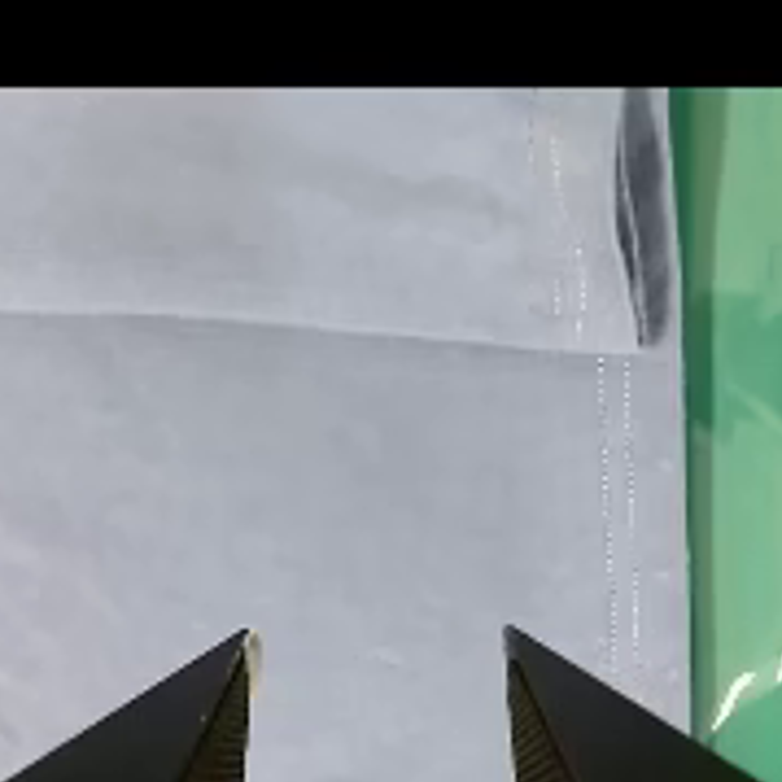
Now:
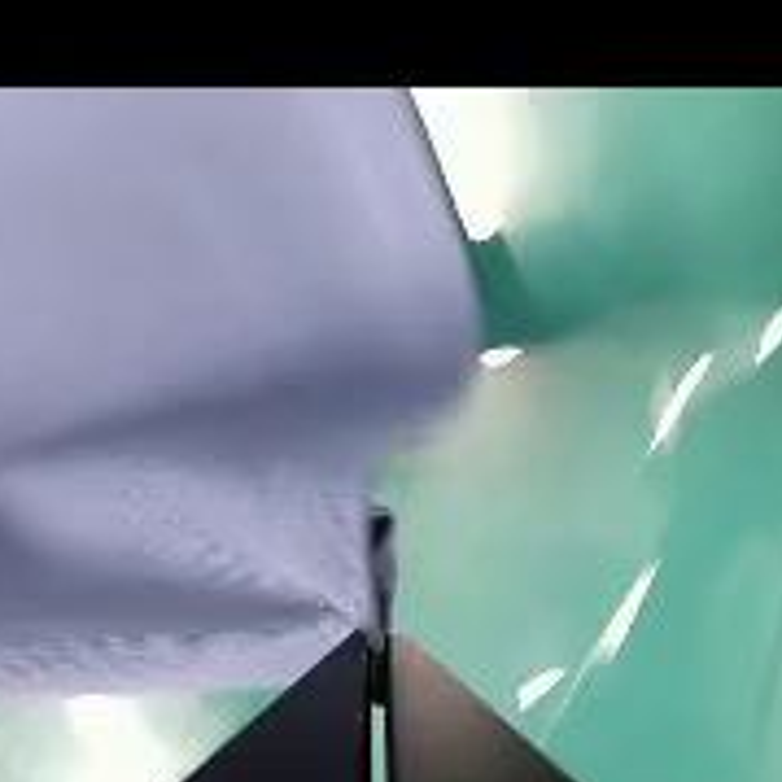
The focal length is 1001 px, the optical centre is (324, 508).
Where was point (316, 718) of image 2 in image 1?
on the gripper
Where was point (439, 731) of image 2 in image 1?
on the gripper
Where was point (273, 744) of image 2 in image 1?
on the gripper
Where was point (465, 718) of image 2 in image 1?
on the gripper
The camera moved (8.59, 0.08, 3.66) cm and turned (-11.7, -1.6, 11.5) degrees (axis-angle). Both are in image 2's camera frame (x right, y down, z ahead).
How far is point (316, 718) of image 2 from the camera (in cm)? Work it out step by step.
Same point in image 1: it moves with the camera, so can't triangulate
Depth ~ 12.9 cm
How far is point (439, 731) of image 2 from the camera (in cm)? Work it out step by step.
Same point in image 1: it moves with the camera, so can't triangulate
Depth ~ 12.5 cm
